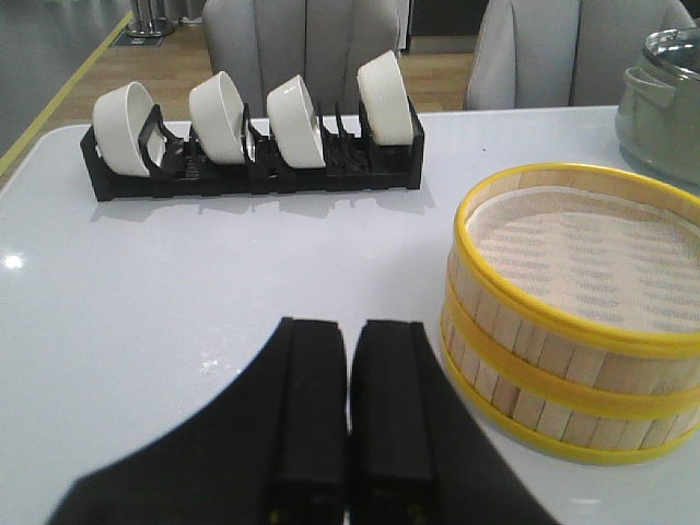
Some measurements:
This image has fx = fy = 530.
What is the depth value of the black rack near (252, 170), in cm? 66.3
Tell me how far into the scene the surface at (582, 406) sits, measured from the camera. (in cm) 36.2
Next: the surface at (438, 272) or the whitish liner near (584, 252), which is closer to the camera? whitish liner near (584, 252)
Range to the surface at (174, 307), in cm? 51.8
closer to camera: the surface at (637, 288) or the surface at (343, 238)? surface at (637, 288)
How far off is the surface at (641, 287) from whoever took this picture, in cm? 41.3
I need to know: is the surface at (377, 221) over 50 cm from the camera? yes
